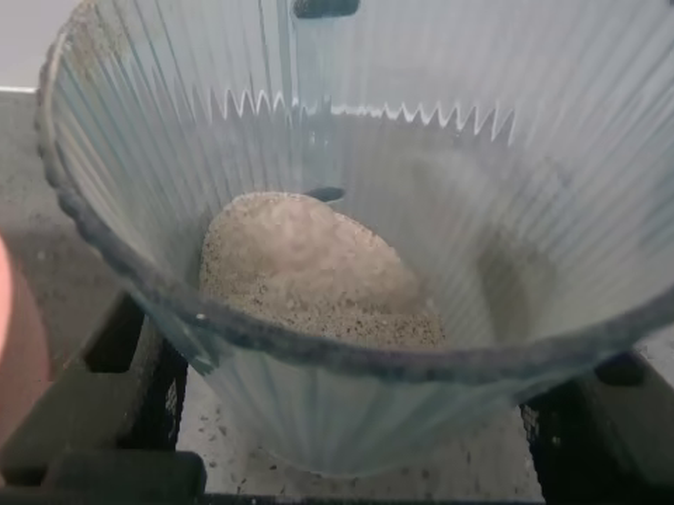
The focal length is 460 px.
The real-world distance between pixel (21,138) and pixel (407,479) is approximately 28.5cm.
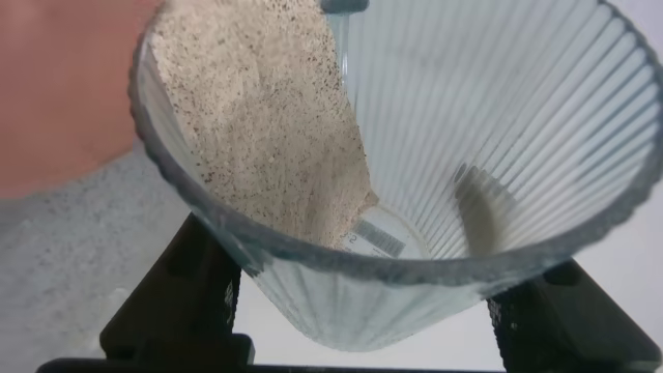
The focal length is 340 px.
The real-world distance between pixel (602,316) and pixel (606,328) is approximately 0.3cm.
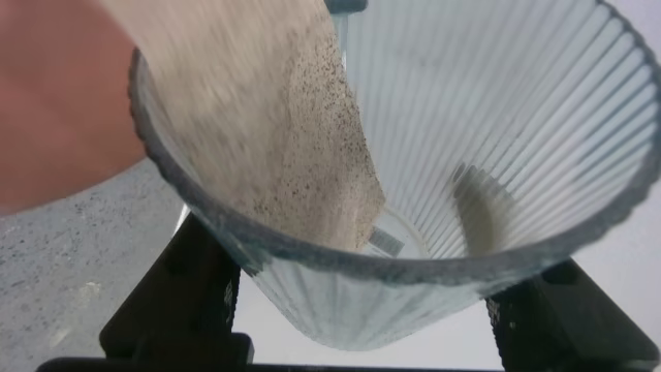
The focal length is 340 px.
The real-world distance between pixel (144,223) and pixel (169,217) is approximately 4.7cm.
